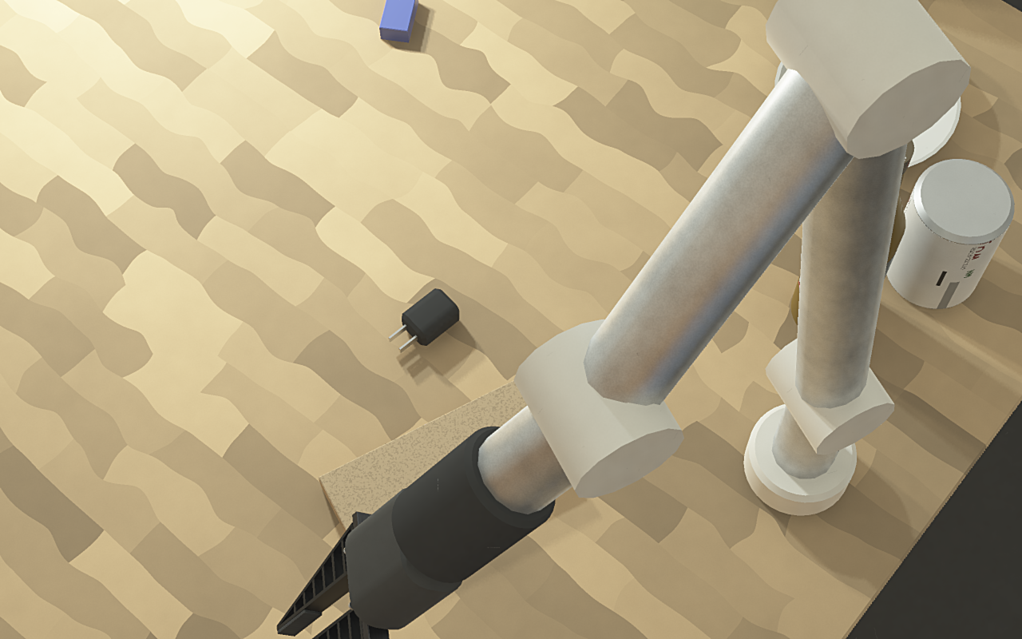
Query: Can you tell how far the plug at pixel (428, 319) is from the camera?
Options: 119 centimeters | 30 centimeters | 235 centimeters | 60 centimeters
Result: 119 centimeters
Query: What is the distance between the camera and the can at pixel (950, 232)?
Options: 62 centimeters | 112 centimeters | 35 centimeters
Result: 112 centimeters
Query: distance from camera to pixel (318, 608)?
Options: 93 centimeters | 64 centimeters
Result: 93 centimeters
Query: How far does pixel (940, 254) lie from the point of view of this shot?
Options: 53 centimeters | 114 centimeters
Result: 114 centimeters
